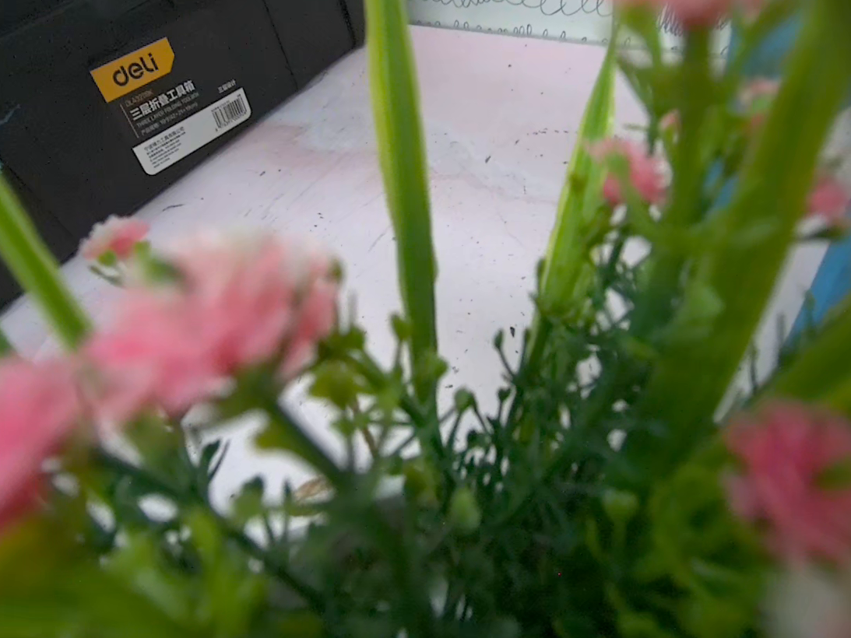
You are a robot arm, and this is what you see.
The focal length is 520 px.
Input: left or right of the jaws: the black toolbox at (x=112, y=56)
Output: left
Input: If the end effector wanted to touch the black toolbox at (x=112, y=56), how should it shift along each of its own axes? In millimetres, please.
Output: left 191, then up 63, then forward 255
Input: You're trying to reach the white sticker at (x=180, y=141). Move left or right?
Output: left
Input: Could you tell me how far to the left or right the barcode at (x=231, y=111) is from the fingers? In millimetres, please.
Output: left 154
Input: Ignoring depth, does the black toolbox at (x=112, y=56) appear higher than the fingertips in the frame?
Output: Yep
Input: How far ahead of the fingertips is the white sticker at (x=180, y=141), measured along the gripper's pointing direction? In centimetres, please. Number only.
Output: 28.4
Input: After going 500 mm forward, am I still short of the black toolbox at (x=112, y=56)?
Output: Nope
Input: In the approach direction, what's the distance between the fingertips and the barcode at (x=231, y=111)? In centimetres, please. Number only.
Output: 31.7
